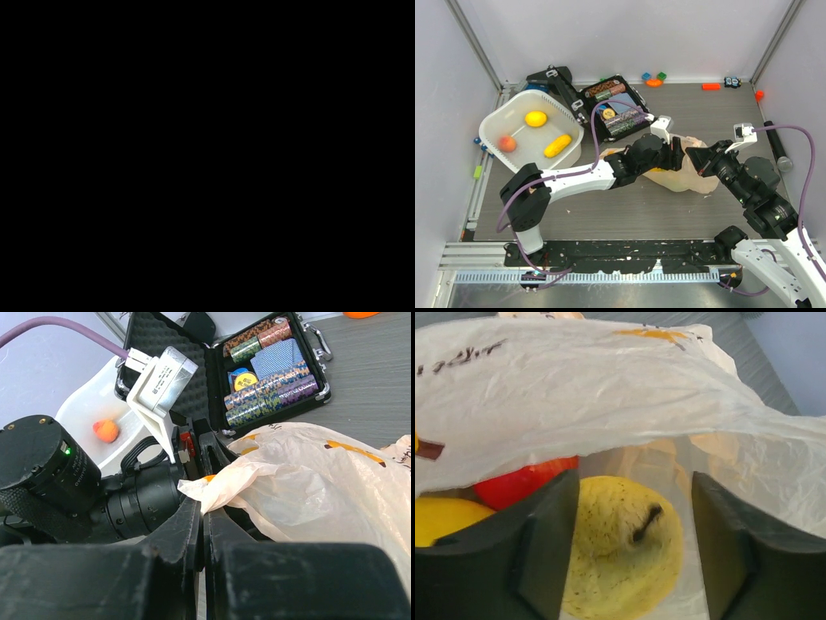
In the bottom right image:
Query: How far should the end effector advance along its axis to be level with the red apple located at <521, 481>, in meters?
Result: Roughly 0.041 meters ahead of the tips.
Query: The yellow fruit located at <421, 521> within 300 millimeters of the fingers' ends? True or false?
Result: True
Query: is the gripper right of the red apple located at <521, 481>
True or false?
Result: True
